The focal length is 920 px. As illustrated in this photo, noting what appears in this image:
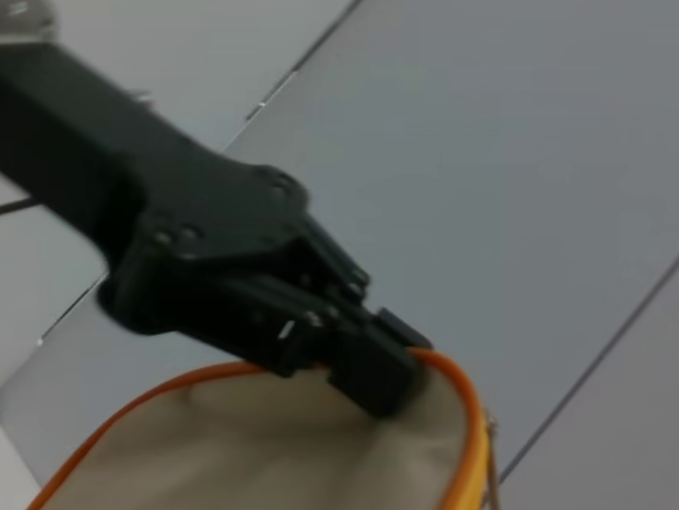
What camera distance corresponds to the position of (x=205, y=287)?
0.579ft

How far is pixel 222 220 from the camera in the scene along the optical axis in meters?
0.18

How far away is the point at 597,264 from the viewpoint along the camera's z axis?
22.80 inches

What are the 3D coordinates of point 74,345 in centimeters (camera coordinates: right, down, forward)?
(-22.0, 7.5, 76.4)

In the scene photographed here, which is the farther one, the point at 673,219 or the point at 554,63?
the point at 554,63

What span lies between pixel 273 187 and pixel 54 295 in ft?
2.06

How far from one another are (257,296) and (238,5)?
63.6cm

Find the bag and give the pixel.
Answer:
(244, 503)

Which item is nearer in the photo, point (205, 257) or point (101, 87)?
point (205, 257)

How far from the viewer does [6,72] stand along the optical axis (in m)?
0.19

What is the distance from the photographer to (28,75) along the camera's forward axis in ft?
0.64

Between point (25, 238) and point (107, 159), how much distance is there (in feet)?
1.97

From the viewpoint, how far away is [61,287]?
79.1 centimetres

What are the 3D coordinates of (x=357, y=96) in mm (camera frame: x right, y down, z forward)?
(15, -130, 759)

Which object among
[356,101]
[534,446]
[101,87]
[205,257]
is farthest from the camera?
[356,101]

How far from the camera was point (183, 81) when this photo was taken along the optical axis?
0.77 m

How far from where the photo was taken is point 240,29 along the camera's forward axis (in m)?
0.79

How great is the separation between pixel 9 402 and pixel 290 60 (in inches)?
15.03
